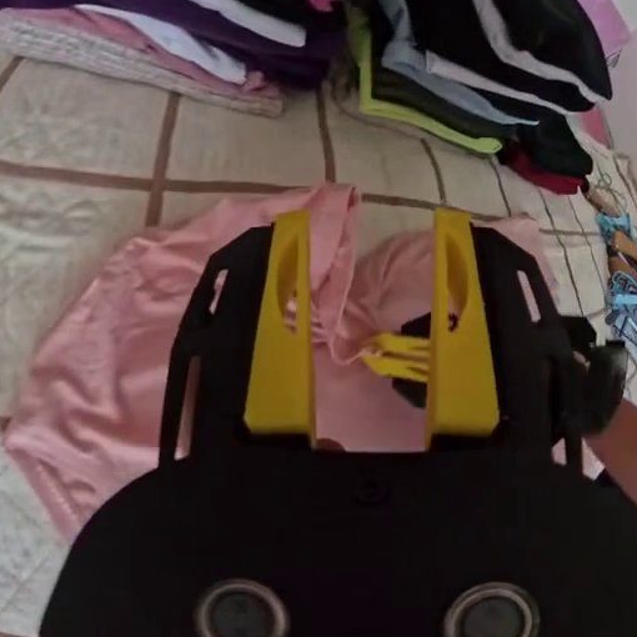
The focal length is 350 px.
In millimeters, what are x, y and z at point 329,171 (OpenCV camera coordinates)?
(11, -175, 395)

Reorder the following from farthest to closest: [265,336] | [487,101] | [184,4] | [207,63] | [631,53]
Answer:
1. [631,53]
2. [487,101]
3. [207,63]
4. [184,4]
5. [265,336]

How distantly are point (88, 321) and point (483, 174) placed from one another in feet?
2.111

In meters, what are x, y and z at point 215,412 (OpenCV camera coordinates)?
(-0.022, 0.021, 0.073)

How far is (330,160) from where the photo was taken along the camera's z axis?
0.399 m

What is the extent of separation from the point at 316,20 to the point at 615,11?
2.187 metres

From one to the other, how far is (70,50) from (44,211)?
0.548ft

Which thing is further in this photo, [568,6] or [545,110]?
[545,110]

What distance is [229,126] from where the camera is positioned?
1.122 feet

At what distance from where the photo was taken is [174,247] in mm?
294

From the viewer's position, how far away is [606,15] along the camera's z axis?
0.964 meters

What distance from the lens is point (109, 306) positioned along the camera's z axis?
257 mm

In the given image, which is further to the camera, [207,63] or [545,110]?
[545,110]

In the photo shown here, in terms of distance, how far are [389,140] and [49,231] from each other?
1.462ft

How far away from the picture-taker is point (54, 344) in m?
0.234

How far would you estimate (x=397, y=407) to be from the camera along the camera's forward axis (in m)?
0.375

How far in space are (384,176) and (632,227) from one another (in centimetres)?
112.8

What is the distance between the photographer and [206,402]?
0.075 meters

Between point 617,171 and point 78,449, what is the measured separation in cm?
200.5

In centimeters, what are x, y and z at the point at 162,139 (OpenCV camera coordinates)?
(-16.3, -16.9, 30.3)

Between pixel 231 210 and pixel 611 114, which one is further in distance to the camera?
pixel 611 114

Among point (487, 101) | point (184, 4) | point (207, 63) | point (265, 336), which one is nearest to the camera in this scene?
point (265, 336)

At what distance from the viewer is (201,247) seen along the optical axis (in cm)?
30.2
